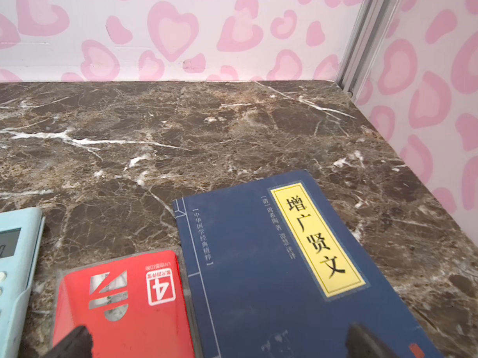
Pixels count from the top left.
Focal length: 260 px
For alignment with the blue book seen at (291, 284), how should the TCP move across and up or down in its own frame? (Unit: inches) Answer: right: 2.1 inches, then down: 2.2 inches
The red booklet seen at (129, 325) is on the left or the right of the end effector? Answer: left
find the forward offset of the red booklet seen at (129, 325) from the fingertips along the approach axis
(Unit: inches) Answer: roughly 1.7 inches
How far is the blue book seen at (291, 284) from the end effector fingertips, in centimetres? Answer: roughly 10.2 centimetres
